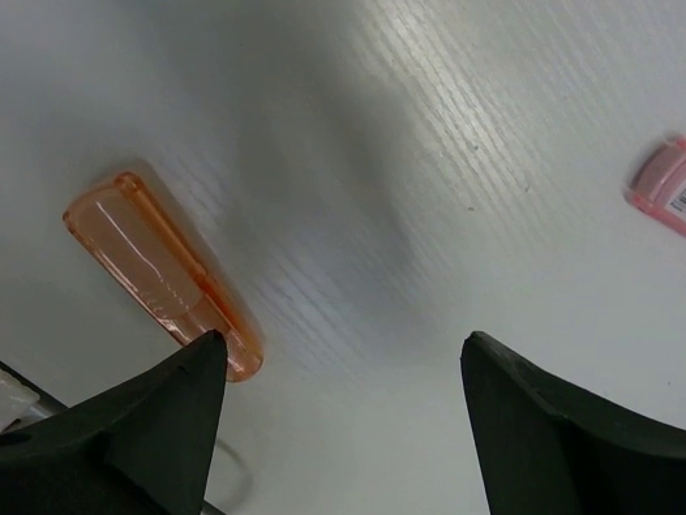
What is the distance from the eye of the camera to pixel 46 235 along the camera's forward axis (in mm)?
173

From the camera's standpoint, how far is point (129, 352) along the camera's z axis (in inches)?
7.60

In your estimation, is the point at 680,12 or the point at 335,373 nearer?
the point at 680,12

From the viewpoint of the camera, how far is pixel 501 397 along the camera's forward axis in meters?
0.111

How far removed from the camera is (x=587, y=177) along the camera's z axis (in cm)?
17.2

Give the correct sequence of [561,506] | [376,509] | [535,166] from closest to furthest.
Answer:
[561,506], [535,166], [376,509]

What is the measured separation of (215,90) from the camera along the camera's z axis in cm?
15.6

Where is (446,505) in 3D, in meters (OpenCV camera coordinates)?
(0.049, 0.117, 0.237)

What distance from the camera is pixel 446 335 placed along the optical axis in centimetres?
19.6

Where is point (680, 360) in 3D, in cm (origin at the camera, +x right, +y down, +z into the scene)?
(14.0, 4.3, 20.7)

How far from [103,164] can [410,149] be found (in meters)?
0.098

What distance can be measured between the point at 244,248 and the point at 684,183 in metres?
0.145

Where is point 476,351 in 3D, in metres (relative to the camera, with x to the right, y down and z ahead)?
(0.035, 0.025, 0.134)

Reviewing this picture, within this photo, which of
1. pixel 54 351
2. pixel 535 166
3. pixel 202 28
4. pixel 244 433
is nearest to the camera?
pixel 202 28

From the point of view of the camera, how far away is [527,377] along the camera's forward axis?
0.105 metres

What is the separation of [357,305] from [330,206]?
40mm

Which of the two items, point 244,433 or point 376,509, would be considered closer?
point 244,433

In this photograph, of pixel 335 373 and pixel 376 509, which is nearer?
pixel 335 373

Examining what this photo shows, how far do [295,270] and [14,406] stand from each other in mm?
121

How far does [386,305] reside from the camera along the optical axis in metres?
0.190

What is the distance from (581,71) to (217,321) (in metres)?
0.144

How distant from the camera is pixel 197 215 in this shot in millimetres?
172

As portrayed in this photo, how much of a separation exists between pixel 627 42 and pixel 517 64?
0.035 metres
